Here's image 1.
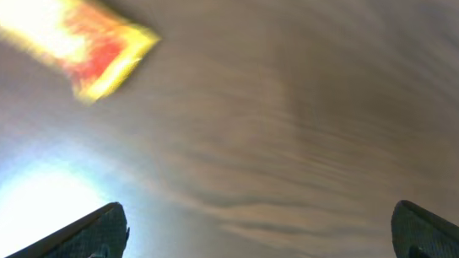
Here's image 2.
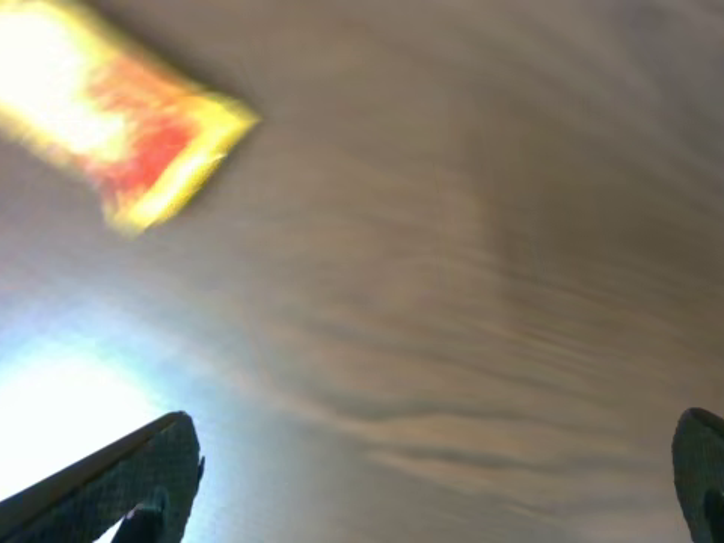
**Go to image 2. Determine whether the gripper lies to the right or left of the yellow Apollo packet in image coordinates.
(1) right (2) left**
(1) right

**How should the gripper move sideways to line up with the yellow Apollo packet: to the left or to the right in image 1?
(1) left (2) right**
(1) left

